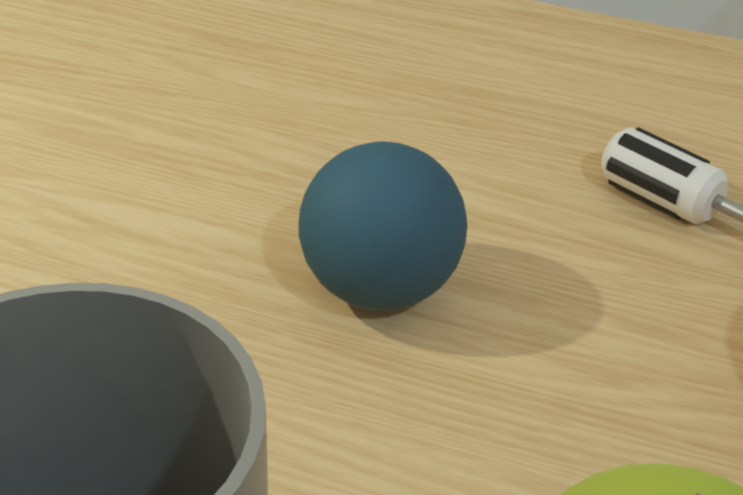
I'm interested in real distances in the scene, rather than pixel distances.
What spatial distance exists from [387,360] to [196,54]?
22.2 centimetres

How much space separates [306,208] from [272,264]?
4.6 cm

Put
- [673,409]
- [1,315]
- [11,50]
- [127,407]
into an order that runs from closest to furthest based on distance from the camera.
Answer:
[1,315], [127,407], [673,409], [11,50]

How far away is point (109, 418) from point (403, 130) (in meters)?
0.255

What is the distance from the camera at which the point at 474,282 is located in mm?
469

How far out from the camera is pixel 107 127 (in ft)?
1.784

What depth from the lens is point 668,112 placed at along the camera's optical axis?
568mm

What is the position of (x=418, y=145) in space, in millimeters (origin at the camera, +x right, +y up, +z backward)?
(20, 42, -540)

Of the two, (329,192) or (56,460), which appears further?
(329,192)

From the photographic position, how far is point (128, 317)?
30.3 centimetres

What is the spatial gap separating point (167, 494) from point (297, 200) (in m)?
0.189

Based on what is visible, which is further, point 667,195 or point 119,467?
point 667,195

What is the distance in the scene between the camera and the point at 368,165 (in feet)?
1.394

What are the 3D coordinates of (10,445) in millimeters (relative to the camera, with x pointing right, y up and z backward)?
(-90, -49, -321)

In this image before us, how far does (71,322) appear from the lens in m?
0.305

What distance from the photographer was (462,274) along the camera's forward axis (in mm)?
473

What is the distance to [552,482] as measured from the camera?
394mm
